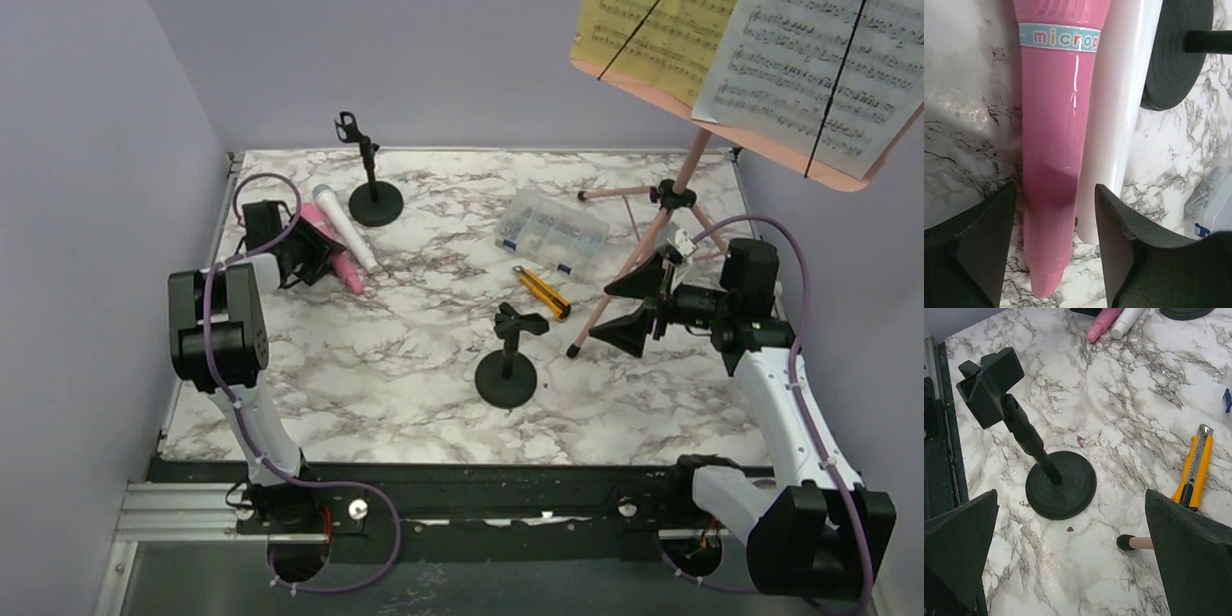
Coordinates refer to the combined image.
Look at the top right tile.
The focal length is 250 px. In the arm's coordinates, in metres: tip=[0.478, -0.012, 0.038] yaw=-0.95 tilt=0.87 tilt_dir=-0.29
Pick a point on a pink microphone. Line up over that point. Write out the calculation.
Pink microphone: pixel (1055, 129)
Spot straight below the gripper: (1054, 188)
Offset right in the image ≈ -0.010 m
Offset up in the image ≈ 0.041 m
Image right, in the arm's axes = (cos(yaw), sin(yaw)) = (cos(-0.95), sin(-0.95)) = (0.582, -0.813)
Image up, in the arm's axes = (-sin(yaw), cos(yaw)) = (0.813, 0.582)
Move = offset right × image right + offset up × image up = -0.010 × (0.582, -0.813) + 0.041 × (0.813, 0.582) = (0.028, 0.032) m
New position = tip + move = (0.478, -0.012) + (0.028, 0.032) = (0.506, 0.020) m
Length of the move = √(0.028² + 0.032²) = 0.043 m
Lined up before the move (within 0.02 m)? 0.043 ≥ 0.02, so no
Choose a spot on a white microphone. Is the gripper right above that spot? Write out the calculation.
White microphone: pixel (1121, 96)
Spot straight below the gripper: (1054, 188)
Offset right in the image ≈ 0.041 m
Offset up in the image ≈ 0.051 m
Image right, in the arm's axes = (cos(yaw), sin(yaw)) = (cos(-0.95), sin(-0.95)) = (0.582, -0.813)
Image up, in the arm's axes = (-sin(yaw), cos(yaw)) = (0.813, 0.582)
Move = offset right × image right + offset up × image up = 0.041 × (0.582, -0.813) + 0.051 × (0.813, 0.582) = (0.065, -0.004) m
New position = tip + move = (0.478, -0.012) + (0.065, -0.004) = (0.543, -0.016) m
Length of the move = √(0.065² + (-0.004)²) = 0.065 m
Lined up (within 0.02 m)? 0.065 ≥ 0.02, so no
